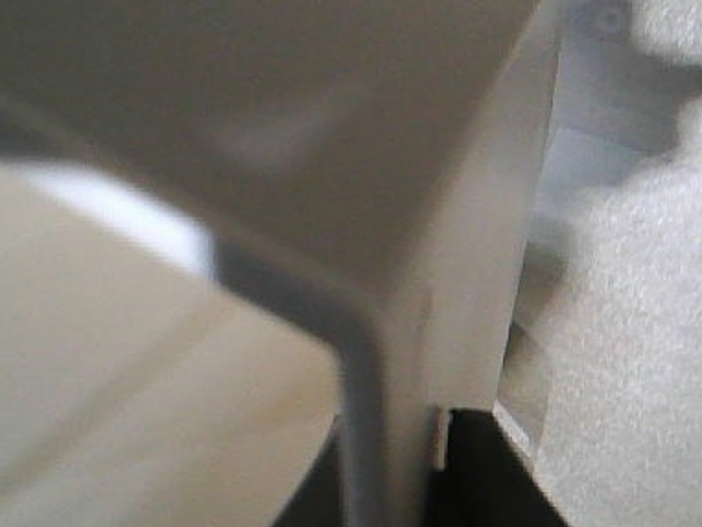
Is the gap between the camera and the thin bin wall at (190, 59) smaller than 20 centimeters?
Yep.
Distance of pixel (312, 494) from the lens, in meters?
0.093 meters.
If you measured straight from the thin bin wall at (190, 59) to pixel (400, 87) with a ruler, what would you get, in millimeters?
20 millimeters.
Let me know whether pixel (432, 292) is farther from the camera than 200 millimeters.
Nope.
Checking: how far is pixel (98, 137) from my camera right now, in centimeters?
6.7 centimeters.
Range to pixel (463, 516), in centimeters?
9.0 centimeters.
